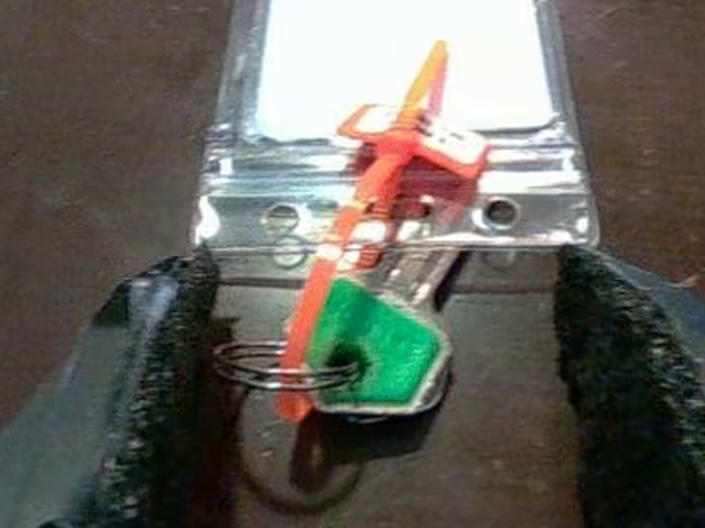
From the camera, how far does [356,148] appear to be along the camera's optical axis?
0.140 meters

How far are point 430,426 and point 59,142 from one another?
83mm

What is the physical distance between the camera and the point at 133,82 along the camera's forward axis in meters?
0.145

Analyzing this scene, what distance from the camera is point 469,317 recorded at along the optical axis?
0.393ft

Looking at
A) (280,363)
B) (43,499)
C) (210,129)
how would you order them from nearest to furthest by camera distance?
1. (43,499)
2. (280,363)
3. (210,129)

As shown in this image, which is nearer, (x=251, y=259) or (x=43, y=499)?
(x=43, y=499)

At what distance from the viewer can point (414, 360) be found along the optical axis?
108 mm

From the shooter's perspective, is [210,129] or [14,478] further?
[210,129]

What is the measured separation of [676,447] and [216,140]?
3.26 inches

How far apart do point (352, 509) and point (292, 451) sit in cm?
1.1

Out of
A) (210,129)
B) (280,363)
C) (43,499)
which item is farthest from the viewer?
(210,129)

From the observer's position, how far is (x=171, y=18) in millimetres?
153

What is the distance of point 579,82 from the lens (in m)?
0.138

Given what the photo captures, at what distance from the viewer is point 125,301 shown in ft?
0.311

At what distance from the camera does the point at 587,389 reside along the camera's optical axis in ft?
0.331

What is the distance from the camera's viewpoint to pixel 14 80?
14.9 cm

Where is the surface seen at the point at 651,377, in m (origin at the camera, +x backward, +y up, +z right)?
(-0.084, -0.011, 0.031)

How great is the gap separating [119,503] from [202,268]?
40 mm

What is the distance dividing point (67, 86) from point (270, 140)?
0.142ft

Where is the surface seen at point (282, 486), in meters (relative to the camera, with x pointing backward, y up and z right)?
(-0.107, -0.029, -0.009)

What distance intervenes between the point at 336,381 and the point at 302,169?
0.046 meters

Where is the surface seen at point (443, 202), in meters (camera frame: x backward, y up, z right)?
(-0.130, 0.010, 0.015)
